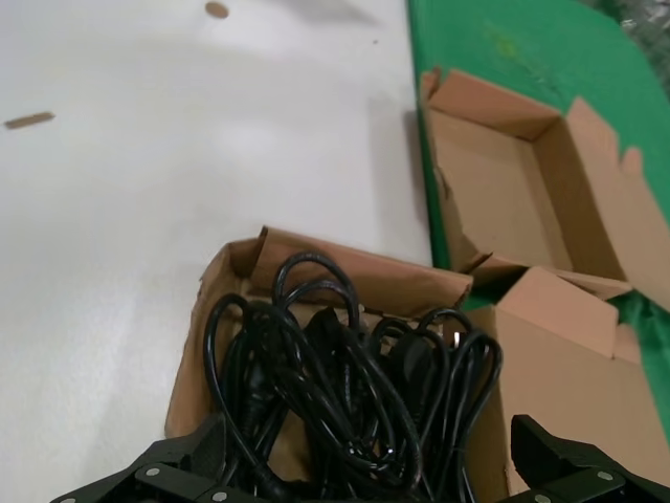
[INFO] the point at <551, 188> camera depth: 51.2 cm
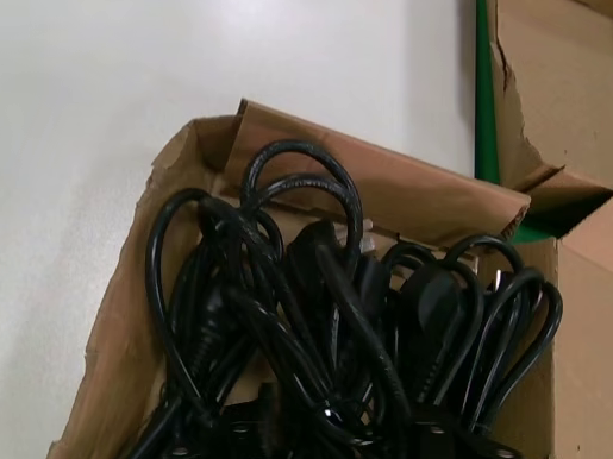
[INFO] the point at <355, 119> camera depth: 32.2 cm
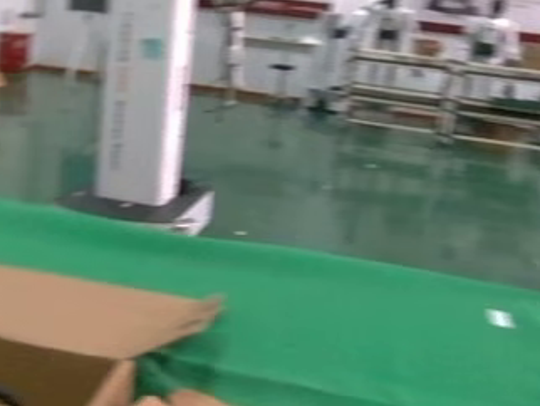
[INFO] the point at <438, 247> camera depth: 330.8 cm
